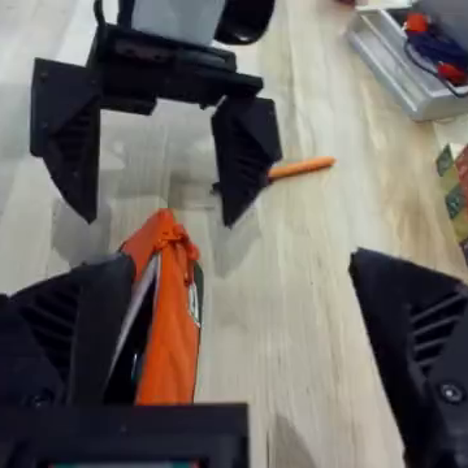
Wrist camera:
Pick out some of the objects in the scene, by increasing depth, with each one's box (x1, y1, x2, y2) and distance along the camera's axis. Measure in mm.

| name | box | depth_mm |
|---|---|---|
| orange fabric pouch | [121, 209, 200, 406] | 260 |
| orange marker | [269, 156, 335, 182] | 487 |
| wooden letter block | [445, 185, 467, 220] | 507 |
| wooden letter block | [439, 165, 460, 194] | 524 |

